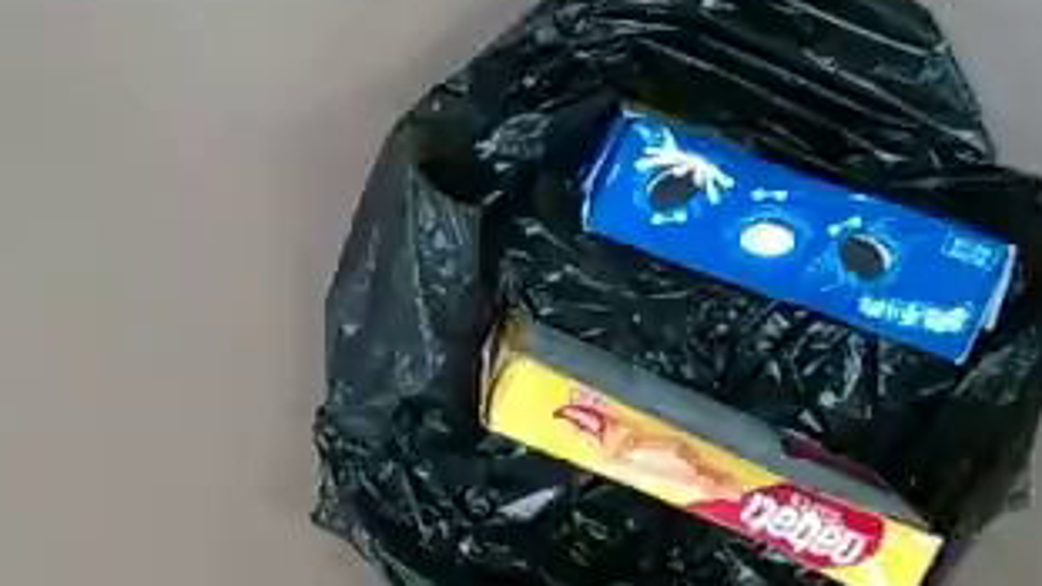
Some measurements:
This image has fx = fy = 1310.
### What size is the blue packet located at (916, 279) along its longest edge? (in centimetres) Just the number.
18.2

